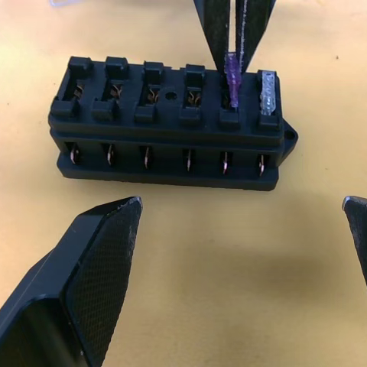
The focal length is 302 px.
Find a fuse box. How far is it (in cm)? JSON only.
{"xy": [170, 122], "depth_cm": 11.1}
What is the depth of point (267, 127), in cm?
10.9
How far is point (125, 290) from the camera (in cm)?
8.7
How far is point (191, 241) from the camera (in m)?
0.117
